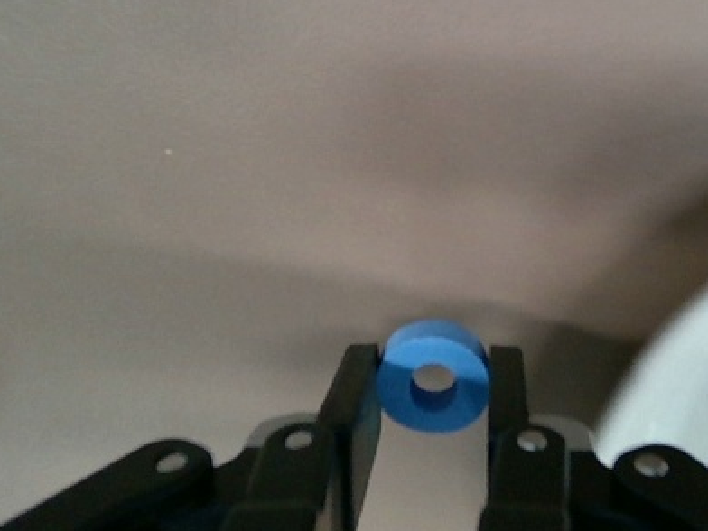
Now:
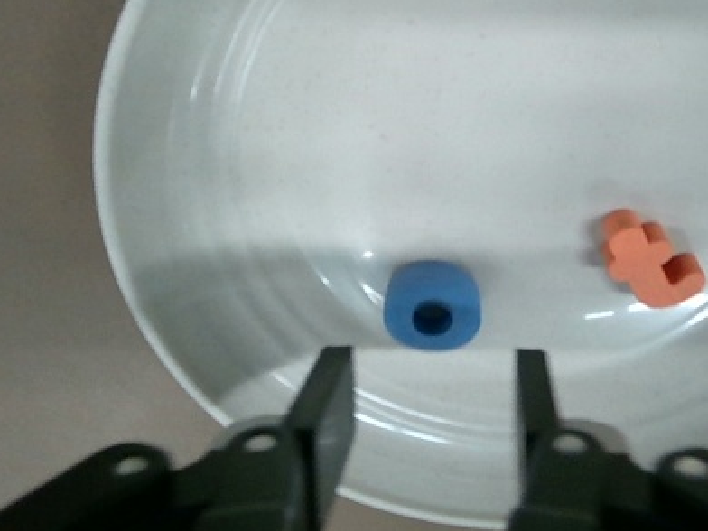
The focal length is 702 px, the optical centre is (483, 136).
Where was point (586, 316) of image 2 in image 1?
out of view
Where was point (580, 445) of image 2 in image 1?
on the gripper
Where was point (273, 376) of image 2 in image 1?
out of view
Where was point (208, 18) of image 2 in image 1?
out of view
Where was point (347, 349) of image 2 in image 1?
on the gripper
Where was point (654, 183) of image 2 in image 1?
out of view
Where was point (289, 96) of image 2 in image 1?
out of view
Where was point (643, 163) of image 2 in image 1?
out of view
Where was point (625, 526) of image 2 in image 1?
on the gripper
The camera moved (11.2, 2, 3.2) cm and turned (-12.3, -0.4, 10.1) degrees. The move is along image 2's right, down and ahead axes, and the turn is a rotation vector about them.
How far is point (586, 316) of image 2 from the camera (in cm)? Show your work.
In image 1: out of view, so can't triangulate
Depth: about 18.9 cm
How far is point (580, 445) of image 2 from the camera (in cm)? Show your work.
In image 1: it moves with the camera, so can't triangulate
Depth: about 11.6 cm
